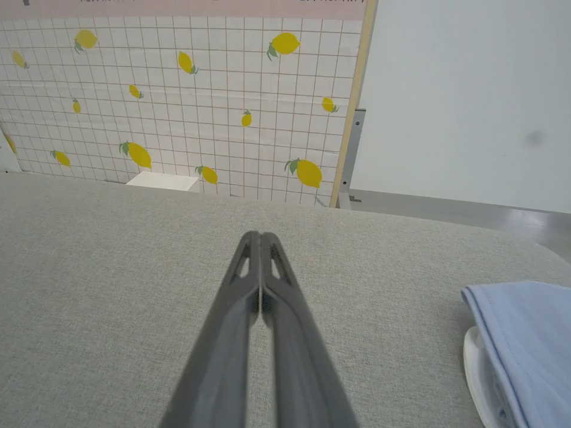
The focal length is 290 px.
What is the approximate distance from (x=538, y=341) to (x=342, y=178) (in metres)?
0.800

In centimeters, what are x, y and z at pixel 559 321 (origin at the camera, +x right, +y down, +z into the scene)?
(21.3, 8.3, 24.5)

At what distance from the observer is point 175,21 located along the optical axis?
745mm

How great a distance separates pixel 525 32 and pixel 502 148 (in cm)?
32.9

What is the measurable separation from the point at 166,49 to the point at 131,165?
42.2 centimetres

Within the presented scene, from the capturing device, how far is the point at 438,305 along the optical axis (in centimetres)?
29.5

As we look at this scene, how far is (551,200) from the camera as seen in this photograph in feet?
3.518

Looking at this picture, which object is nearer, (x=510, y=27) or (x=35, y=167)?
(x=510, y=27)

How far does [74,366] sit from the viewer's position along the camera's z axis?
0.661 ft

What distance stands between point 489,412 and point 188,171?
0.942 m

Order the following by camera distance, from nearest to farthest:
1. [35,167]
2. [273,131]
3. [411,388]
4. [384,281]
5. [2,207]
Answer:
[411,388] < [384,281] < [2,207] < [273,131] < [35,167]

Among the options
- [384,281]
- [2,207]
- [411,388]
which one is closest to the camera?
[411,388]

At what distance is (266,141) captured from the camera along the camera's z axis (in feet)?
2.928

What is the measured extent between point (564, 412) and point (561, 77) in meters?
1.045

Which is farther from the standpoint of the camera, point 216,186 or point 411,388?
point 216,186

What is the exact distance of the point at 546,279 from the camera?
35.9 cm

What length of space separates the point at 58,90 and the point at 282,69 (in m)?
0.747

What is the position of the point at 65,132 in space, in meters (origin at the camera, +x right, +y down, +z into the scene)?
(-0.785, -0.294, 0.953)

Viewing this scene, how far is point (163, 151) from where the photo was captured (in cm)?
95.1

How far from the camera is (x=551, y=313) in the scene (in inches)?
9.85

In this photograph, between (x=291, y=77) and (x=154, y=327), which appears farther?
(x=291, y=77)

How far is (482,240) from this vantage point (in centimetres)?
42.2

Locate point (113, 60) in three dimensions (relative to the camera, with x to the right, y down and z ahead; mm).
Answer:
(-511, -459, 808)
